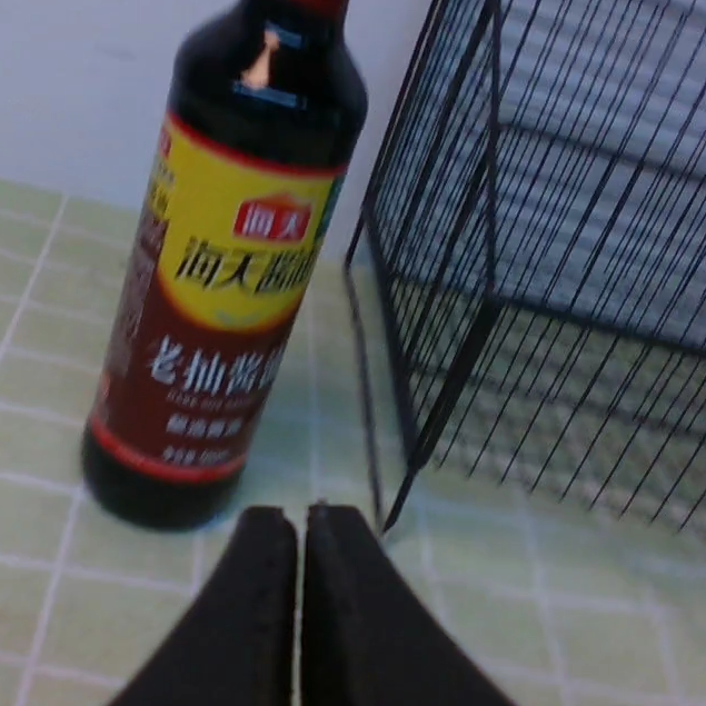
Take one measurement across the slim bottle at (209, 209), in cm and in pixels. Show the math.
Real size ≈ 5.8 cm
Endpoints: (147, 194), (324, 237)
Size in the image = √((324 − 147)² + (237 − 194)²) = 182 px
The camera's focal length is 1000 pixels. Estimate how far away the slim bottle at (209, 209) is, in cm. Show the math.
Depth = focal length × real size / size in the image = 1000 × 5.8 / 182 = 31.9 cm
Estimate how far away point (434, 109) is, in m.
0.519
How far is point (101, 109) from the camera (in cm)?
54.6
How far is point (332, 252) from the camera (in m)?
0.602
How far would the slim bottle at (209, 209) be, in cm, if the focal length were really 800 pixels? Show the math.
Depth = focal length × real size / size in the image = 800 × 5.8 / 182 = 25.5 cm
